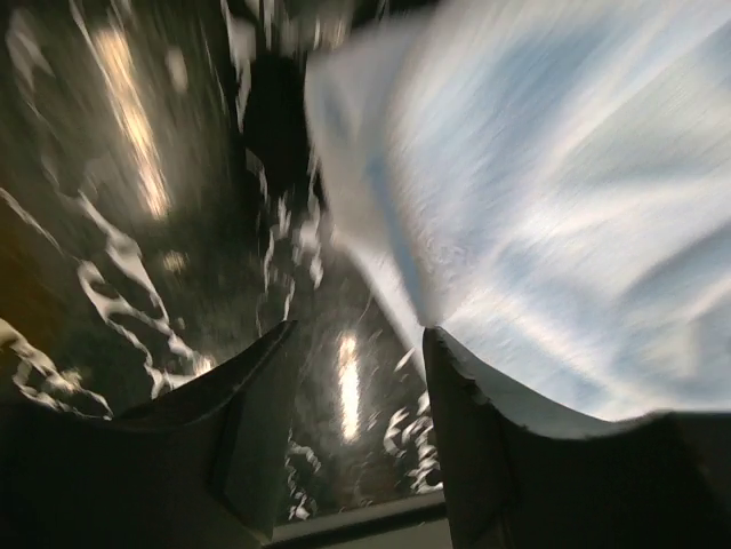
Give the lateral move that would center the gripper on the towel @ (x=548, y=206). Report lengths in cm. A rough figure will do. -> It's 8 centimeters to the right.
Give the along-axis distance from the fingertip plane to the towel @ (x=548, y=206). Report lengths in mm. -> About 59 millimeters, forward only.
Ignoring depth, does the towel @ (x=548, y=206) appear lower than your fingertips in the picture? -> No.
